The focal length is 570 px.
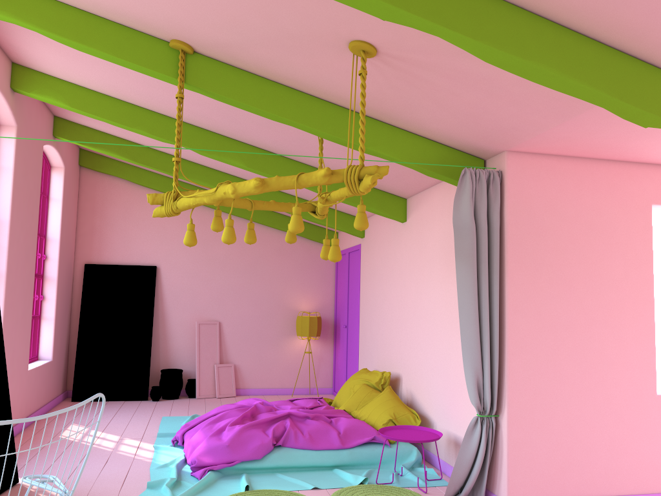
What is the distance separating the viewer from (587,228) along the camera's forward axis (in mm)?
4858

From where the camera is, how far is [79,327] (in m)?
9.27

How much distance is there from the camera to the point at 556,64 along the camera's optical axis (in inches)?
116

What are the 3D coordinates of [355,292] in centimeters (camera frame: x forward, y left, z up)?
(917, -41, -61)

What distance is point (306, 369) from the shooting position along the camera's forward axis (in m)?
10.3

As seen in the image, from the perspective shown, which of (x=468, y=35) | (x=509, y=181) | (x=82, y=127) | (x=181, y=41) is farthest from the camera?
(x=82, y=127)

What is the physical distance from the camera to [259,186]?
373 centimetres

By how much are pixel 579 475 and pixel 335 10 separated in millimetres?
4017

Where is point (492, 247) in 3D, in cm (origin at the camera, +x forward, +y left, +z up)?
(471, -134, 6)

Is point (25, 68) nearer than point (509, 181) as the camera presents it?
No

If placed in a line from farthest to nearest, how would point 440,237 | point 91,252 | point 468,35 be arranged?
1. point 91,252
2. point 440,237
3. point 468,35

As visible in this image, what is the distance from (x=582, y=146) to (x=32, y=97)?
5.59 metres

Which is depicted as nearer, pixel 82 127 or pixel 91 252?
pixel 82 127

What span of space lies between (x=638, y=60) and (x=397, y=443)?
156 inches

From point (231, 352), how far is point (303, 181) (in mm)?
6855

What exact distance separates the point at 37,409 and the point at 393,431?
16.7 feet

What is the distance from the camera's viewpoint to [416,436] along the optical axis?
208 inches

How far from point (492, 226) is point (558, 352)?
1.17 m

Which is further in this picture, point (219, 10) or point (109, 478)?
point (109, 478)

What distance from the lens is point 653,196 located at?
503cm

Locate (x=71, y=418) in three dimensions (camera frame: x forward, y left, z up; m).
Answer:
(7.73, 3.50, -2.22)

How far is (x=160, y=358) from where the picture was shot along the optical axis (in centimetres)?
974

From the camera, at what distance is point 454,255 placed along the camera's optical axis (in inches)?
222
